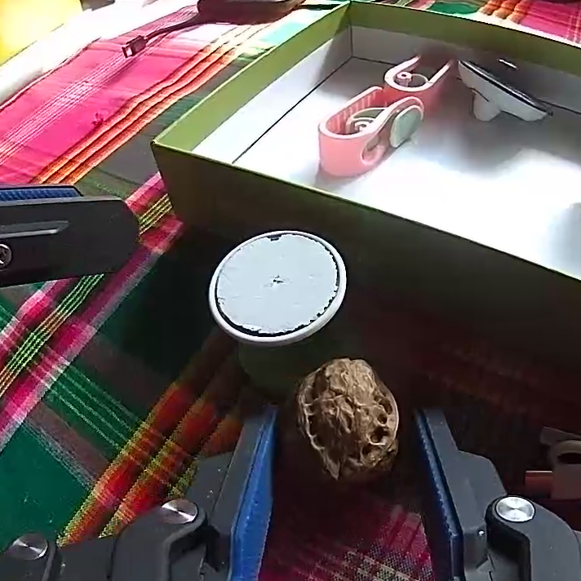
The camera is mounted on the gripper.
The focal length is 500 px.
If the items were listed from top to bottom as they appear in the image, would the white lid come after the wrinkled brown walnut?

no

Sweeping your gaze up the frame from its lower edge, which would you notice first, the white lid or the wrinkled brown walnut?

the wrinkled brown walnut

